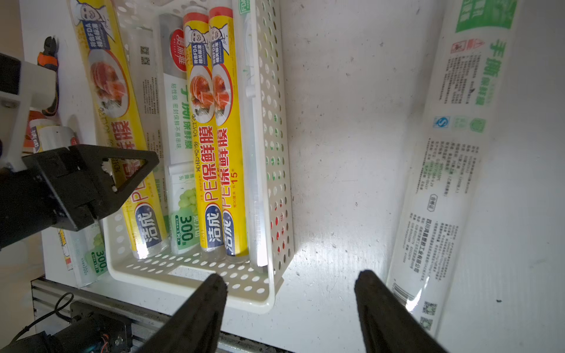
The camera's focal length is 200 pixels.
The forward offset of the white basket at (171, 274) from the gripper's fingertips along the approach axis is 0.11 metres.
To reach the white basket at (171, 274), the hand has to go left.
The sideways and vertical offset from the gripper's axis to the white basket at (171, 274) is 0.14 metres to the left and 0.13 metres down.
